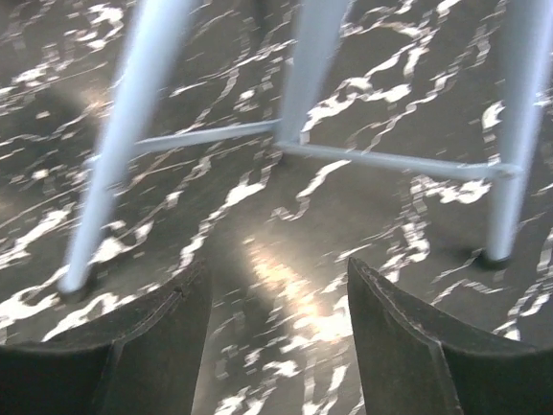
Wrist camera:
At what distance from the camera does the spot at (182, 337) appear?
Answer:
approx. 4.1 in
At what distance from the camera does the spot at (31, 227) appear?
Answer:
approx. 11.1 in
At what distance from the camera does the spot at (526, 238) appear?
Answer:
approx. 12.2 in
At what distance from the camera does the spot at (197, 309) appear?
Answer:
approx. 4.8 in
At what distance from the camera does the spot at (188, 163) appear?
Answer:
approx. 11.9 in
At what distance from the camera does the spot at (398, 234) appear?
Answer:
approx. 11.9 in
